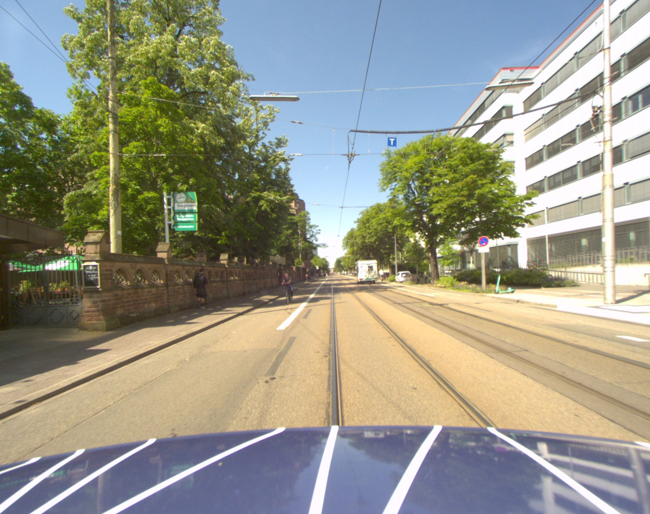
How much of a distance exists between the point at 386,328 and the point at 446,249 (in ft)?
141

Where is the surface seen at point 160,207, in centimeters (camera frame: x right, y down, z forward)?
(-735, -218, 1412)

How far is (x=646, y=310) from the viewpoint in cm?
919

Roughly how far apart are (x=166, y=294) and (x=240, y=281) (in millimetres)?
9558

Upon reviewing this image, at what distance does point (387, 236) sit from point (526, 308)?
35.1 m

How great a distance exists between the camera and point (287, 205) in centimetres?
3354

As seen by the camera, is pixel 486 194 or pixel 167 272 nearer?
pixel 167 272

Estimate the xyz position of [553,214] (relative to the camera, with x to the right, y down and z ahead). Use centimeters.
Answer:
(2216, -404, 2888)

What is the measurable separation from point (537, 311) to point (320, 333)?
849 cm

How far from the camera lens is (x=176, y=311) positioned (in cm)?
1251

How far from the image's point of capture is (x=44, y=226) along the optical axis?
28127mm

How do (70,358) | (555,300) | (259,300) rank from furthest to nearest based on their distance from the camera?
(259,300), (555,300), (70,358)

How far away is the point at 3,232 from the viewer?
25.3 ft

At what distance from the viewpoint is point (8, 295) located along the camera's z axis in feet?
29.0

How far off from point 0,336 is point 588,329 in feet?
51.2

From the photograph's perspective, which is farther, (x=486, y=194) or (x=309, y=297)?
(x=309, y=297)

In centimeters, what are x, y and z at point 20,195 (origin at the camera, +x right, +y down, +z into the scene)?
(-2501, -500, 2635)

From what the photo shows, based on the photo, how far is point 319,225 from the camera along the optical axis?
238 feet

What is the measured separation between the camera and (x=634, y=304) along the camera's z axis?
10.5 metres

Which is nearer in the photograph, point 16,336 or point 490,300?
point 16,336

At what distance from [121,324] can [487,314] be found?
39.0 ft

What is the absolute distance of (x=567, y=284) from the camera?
1865 centimetres

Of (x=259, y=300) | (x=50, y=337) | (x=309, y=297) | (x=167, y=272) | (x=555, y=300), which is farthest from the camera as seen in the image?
(x=309, y=297)
